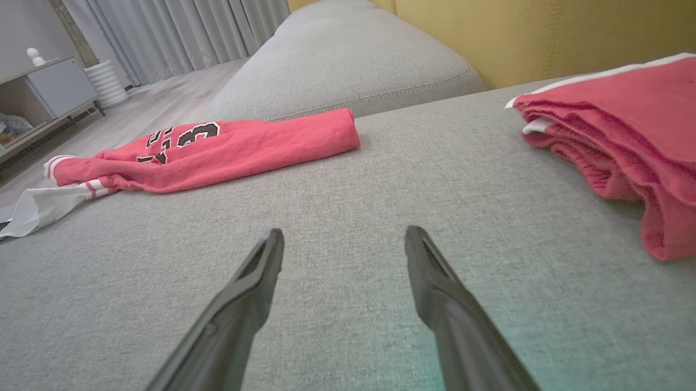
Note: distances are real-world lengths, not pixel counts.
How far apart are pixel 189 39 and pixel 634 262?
12.954 feet

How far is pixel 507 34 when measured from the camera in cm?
50.6

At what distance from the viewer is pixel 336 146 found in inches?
10.03

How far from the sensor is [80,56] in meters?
2.608

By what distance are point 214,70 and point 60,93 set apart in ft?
4.265

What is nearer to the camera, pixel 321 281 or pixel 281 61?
pixel 321 281

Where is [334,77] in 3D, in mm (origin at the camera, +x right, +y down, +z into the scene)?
(-25, -212, 565)

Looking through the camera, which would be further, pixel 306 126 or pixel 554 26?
pixel 554 26

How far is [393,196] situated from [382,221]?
2.5 centimetres

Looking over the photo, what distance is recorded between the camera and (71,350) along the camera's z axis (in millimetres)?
147

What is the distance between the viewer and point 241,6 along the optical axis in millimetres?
3122

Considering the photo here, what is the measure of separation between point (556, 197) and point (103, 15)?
425.5cm

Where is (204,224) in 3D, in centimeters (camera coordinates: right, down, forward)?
(-10.0, 2.0, 21.1)

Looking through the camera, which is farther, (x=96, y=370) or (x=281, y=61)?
(x=281, y=61)

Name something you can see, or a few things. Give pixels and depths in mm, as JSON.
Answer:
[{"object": "yellow backrest", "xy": [533, 14], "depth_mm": 448}, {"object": "jersey", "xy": [220, 148], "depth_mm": 267}]

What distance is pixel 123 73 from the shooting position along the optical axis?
10.711ft

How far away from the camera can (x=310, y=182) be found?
22.8 cm

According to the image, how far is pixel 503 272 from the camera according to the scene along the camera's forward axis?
0.138m
